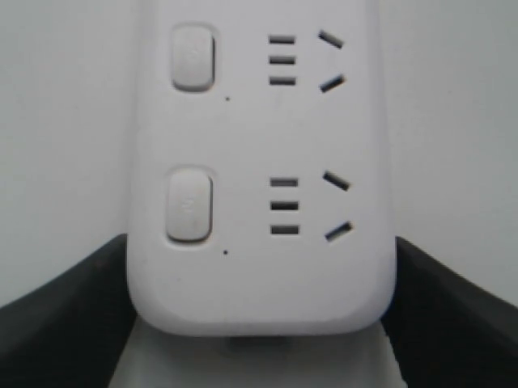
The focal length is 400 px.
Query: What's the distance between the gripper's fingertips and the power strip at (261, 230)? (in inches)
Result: About 1.3 inches.
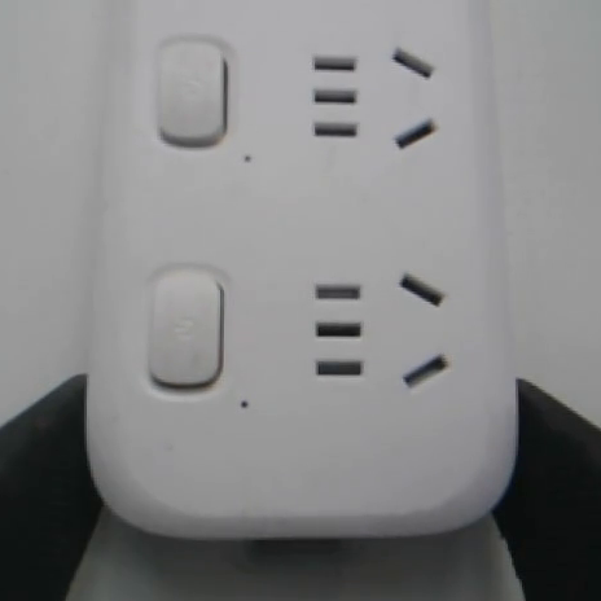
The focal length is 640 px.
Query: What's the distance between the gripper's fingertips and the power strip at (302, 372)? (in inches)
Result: About 1.3 inches.
